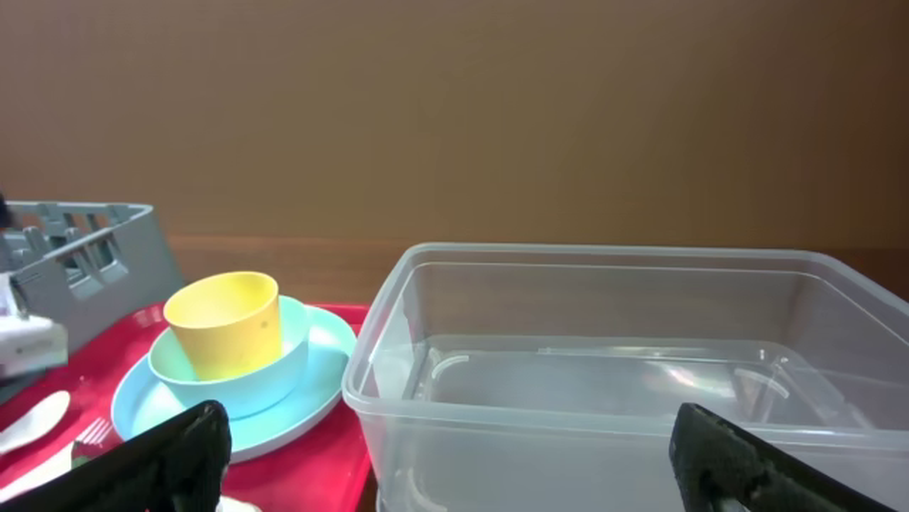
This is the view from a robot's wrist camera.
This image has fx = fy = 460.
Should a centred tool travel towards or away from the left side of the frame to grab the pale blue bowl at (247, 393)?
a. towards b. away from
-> a
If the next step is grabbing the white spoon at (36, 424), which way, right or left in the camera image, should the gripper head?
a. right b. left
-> b
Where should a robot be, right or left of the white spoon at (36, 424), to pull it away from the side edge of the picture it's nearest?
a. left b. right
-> b
